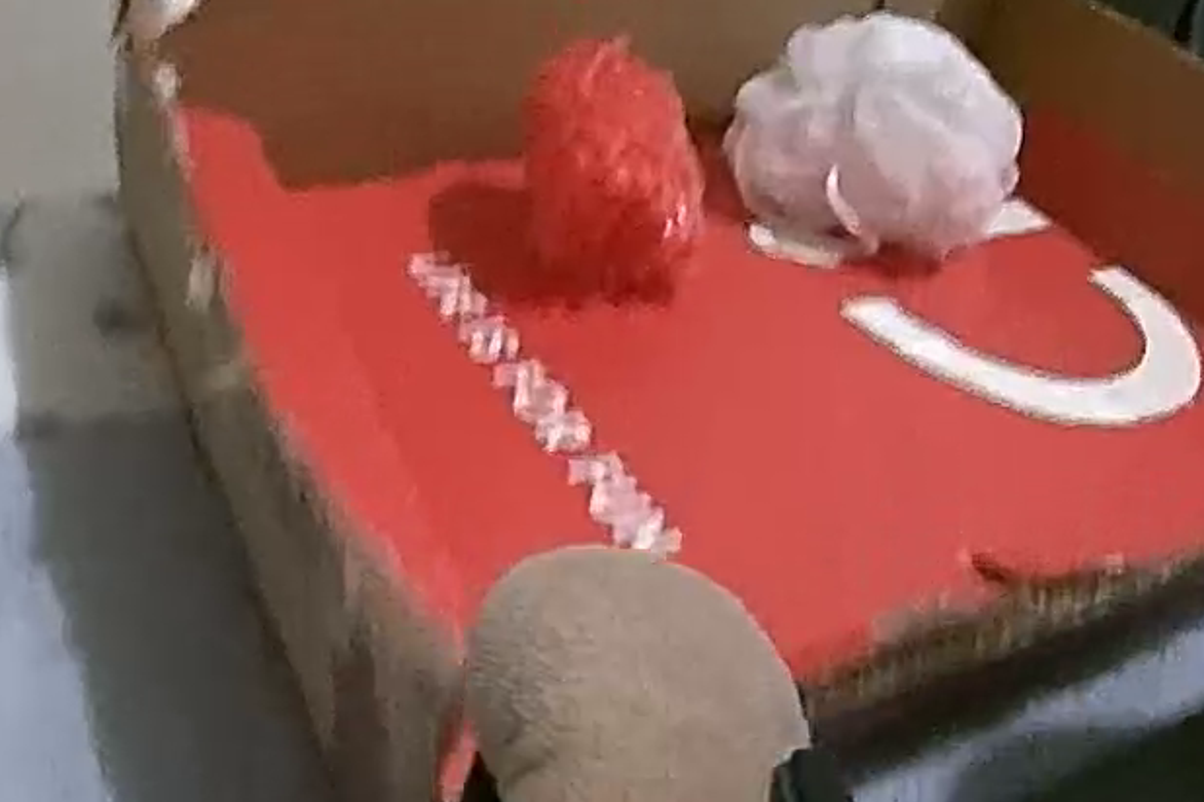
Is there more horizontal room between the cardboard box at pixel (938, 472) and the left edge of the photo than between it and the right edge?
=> yes
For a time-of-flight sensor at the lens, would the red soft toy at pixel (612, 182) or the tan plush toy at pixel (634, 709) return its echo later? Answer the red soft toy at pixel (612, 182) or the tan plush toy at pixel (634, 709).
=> the red soft toy
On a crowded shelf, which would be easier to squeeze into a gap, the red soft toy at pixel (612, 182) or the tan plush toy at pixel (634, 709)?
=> the tan plush toy
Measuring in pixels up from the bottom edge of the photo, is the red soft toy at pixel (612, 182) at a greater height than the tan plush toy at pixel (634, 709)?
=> yes
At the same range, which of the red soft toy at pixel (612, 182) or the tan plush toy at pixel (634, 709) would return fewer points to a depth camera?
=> the tan plush toy
